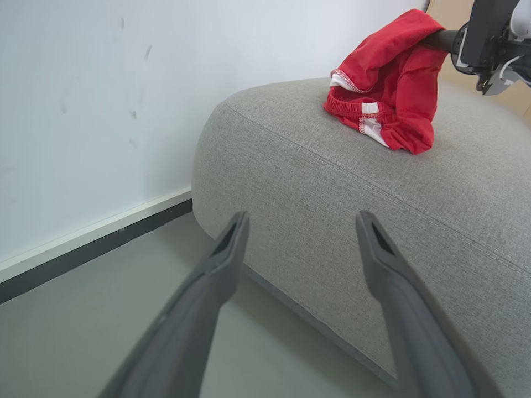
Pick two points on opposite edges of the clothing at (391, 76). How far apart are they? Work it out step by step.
Actual size ≈ 12.8 cm
Edges: (339, 66), (437, 86)
Apparent size = √((437 - 339)² + (86 - 66)²) = 100 px
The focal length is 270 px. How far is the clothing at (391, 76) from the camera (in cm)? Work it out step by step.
Depth = focal length × actual size / apparent size = 270 × 12.8 / 100 = 34.6 cm
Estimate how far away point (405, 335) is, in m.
0.07
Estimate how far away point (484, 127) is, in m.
0.48
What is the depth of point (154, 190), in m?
0.51
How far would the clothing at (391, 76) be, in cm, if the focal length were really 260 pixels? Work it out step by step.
Depth = focal length × actual size / apparent size = 260 × 12.8 / 100 = 33.3 cm
